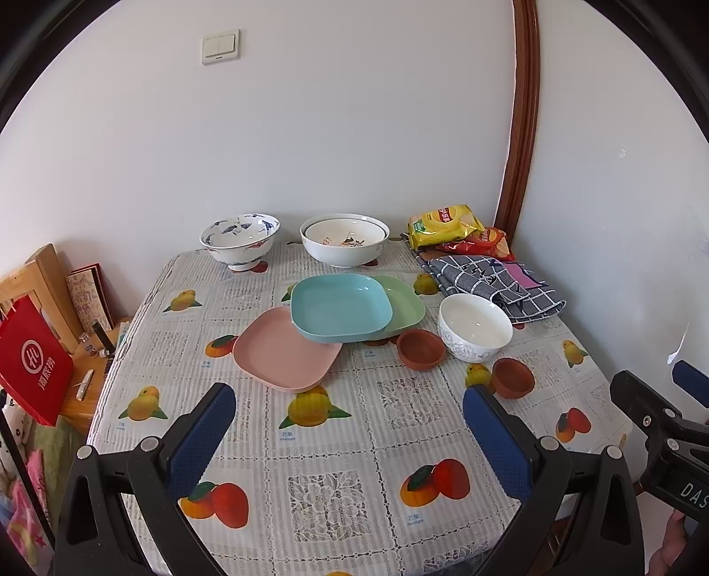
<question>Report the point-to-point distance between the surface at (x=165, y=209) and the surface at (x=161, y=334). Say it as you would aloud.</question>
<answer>Three hundred seventy-four millimetres.</answer>
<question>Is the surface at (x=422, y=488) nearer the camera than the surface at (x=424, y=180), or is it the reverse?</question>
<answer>The surface at (x=422, y=488).</answer>
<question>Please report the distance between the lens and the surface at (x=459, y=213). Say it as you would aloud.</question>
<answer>Five hundred ninety-six millimetres.</answer>
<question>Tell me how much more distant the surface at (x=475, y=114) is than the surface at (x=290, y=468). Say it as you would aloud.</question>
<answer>Two hundred ninety-two millimetres.</answer>
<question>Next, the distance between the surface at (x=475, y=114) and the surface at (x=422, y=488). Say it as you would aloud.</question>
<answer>Eight hundred thirty-nine millimetres.</answer>
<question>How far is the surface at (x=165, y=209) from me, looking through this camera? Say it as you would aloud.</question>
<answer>Five hundred fifty-nine millimetres.</answer>
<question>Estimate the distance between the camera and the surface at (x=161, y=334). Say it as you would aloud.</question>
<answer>Three hundred ninety-nine millimetres.</answer>
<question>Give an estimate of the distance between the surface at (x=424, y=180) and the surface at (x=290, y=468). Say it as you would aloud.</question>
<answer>Seven hundred fourteen millimetres.</answer>
